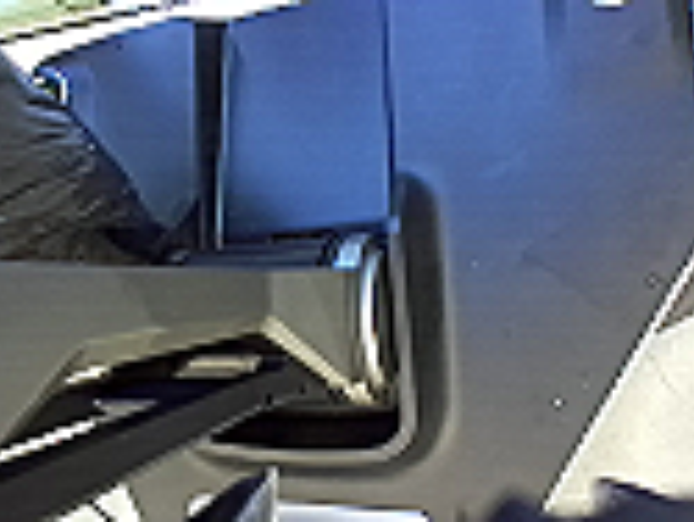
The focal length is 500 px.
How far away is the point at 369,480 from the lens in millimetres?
394

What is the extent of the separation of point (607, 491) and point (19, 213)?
299 millimetres

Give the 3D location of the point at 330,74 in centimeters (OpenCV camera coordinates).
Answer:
(-1.4, -16.3, 43.8)

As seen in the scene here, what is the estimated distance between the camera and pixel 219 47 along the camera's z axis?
48.2 cm

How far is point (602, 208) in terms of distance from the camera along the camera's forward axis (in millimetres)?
352

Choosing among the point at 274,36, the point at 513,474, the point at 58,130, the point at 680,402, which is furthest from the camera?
the point at 680,402

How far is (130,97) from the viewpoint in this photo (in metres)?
0.506

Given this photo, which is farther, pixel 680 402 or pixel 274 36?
pixel 680 402

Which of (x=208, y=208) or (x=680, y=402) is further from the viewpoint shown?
(x=680, y=402)

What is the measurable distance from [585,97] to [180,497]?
0.491 metres

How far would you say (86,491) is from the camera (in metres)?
0.163

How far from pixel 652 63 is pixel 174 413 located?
37.4 cm

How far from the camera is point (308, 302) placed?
0.287 m

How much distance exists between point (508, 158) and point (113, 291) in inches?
11.79

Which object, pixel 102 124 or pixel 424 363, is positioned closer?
pixel 424 363

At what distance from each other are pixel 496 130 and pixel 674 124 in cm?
12.0

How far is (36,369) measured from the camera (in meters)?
0.143

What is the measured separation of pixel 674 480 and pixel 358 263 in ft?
1.796

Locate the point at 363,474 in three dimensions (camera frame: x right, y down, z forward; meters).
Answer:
(0.013, 0.169, 0.395)

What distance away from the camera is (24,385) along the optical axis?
0.140m

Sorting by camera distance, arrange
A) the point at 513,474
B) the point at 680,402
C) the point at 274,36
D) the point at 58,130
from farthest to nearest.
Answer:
the point at 680,402 → the point at 274,36 → the point at 513,474 → the point at 58,130

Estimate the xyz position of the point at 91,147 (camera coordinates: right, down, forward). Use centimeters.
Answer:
(-15.7, -7.1, 31.7)

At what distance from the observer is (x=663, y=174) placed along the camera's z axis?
1.113ft
